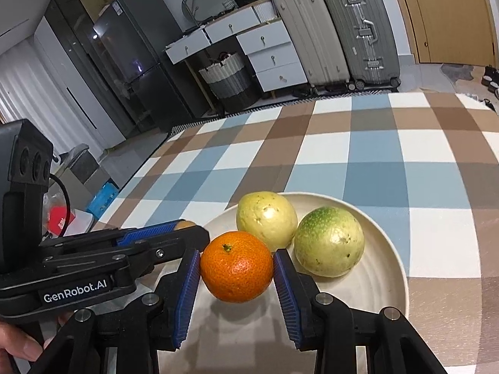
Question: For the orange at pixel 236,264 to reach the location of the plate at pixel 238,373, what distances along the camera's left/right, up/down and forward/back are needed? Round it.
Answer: 0.00 meters to the right, 0.09 meters down and 0.02 meters forward.

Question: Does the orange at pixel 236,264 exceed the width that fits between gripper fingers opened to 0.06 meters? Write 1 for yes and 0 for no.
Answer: 0

